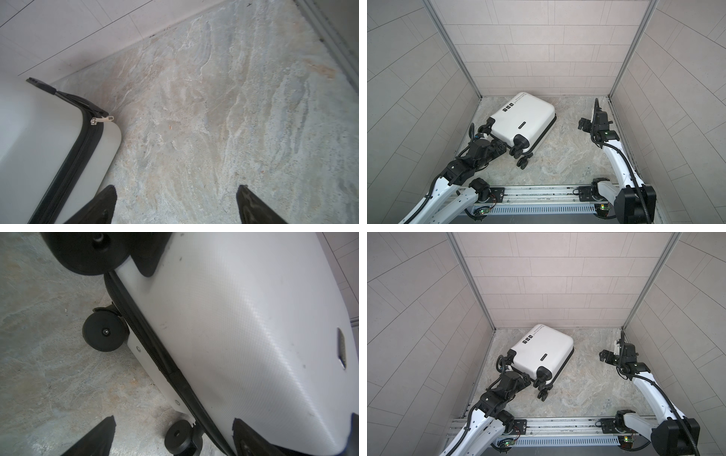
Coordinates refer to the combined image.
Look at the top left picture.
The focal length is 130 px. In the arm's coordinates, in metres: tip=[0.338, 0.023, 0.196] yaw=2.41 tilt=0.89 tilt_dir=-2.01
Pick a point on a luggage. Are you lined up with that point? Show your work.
Luggage: at (38, 135)
Where the gripper would land, going straight down: (202, 180)
Gap right in the picture ≈ -0.217 m
Gap up in the picture ≈ 0.065 m
Picture right, in the arm's axes = (cos(yaw), sin(yaw)) = (cos(2.41), sin(2.41)) = (-0.744, 0.668)
Picture up, in the arm's axes = (-sin(yaw), cos(yaw)) = (-0.668, -0.744)
Move = gap right · picture right + gap up · picture up = -0.217 · (-0.744, 0.668) + 0.065 · (-0.668, -0.744) = (0.118, -0.193) m
Goal = tip + move = (0.338, 0.023) + (0.118, -0.193) = (0.456, -0.170) m
Length of the move = √(0.118² + (-0.193)²) = 0.226 m
Lined up (within 0.02 m)? 0.226 ≥ 0.02, so no
